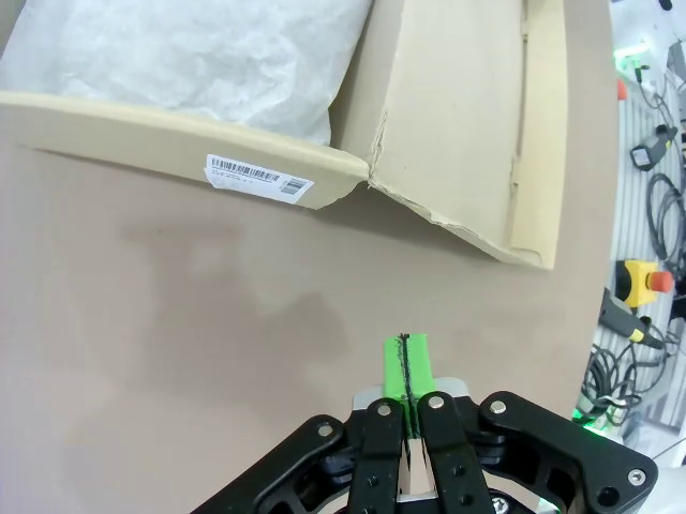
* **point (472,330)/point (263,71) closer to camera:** Point (263,71).
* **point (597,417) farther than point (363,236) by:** 195 millimetres.
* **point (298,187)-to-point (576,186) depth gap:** 171 millimetres.
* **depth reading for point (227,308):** 256 millimetres.
